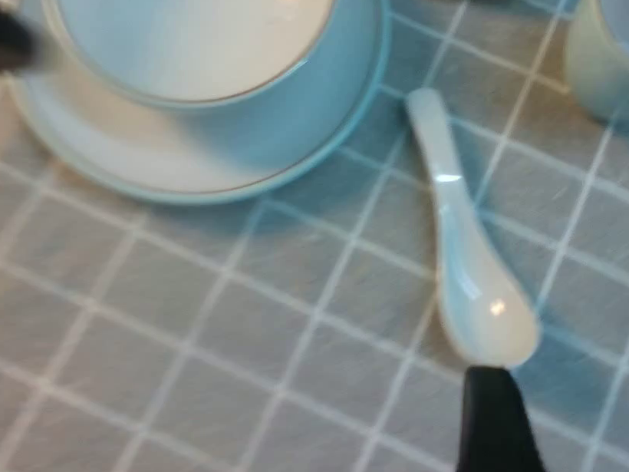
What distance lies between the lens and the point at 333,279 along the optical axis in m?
0.336

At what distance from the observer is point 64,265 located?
1.104 ft

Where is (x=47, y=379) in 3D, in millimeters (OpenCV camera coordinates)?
(-119, 64, 325)

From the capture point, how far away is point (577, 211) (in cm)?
34.5

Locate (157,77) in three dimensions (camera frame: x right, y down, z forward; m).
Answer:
(-0.068, -0.069, 0.314)

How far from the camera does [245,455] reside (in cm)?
31.9

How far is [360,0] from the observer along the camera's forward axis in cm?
35.0

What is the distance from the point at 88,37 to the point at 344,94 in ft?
0.385

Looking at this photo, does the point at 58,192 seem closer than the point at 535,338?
No

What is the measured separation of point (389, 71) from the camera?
1.182 ft

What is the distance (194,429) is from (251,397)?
0.094 feet

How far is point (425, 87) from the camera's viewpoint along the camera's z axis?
1.176 feet

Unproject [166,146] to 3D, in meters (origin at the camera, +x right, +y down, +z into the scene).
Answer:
(-0.071, -0.043, 0.341)

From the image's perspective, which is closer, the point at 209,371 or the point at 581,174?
the point at 209,371

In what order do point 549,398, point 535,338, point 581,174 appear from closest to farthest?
1. point 535,338
2. point 549,398
3. point 581,174

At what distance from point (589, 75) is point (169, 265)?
8.47 inches

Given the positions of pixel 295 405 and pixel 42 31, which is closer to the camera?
pixel 295 405

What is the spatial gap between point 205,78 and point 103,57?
46 mm

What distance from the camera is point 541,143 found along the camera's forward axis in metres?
0.352

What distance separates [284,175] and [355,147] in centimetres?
4.6

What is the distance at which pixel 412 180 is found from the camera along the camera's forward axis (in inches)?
13.68

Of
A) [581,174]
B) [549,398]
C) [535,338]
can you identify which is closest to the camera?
[535,338]

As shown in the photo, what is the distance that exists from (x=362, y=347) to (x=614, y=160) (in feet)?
0.534
